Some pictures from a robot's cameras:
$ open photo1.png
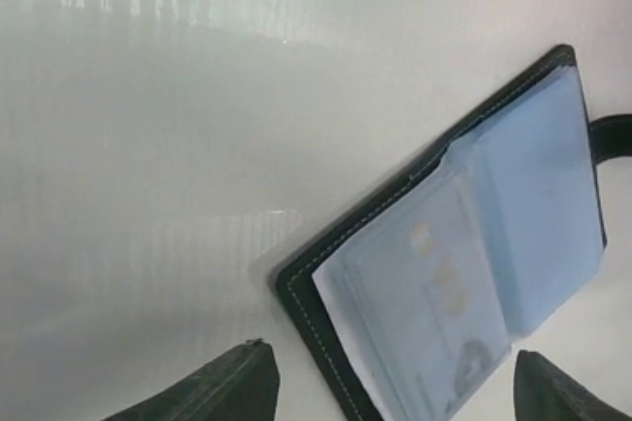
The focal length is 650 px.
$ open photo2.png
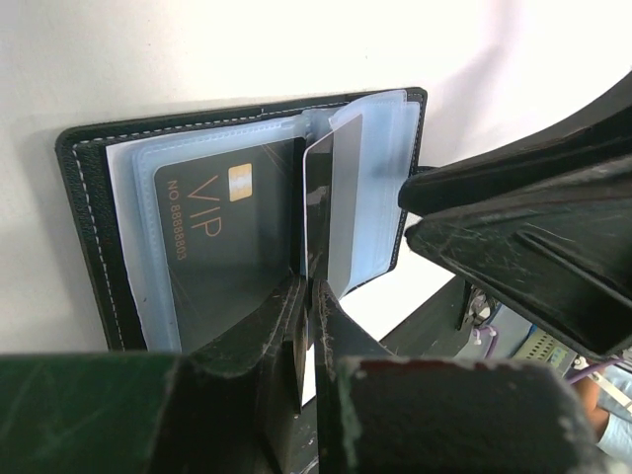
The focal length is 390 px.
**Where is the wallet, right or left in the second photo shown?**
left

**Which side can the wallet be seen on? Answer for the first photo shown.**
right

